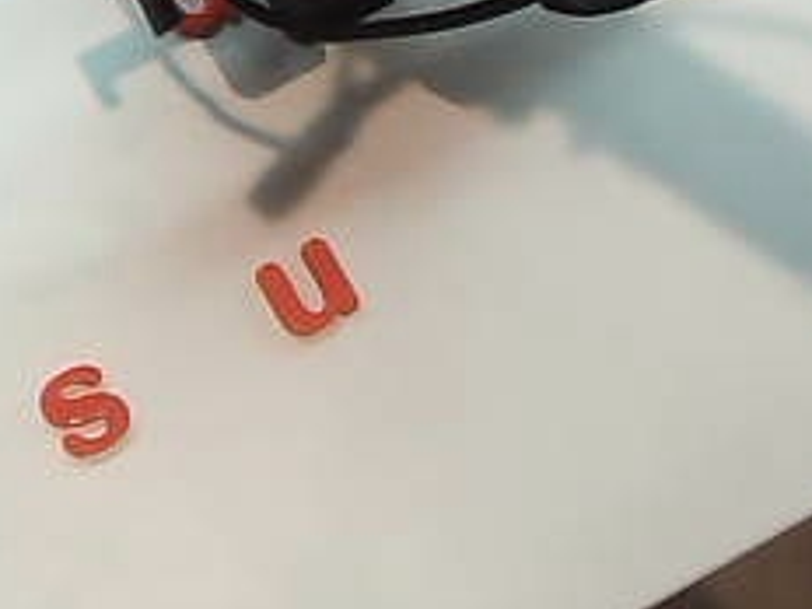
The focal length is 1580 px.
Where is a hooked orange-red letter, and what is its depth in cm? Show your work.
Location: (82, 411)
Edge pixels: (55, 374), (112, 445)
Span in pixels = √((112 - 55)² + (445 - 374)²) = 91 px
Actual span ≈ 2.4 cm
Depth = focal length · actual span / span in pixels = 1580 · 2.4 / 91 = 41.7 cm
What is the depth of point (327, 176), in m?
0.45
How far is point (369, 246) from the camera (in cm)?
44.5
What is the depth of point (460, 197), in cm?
45.3
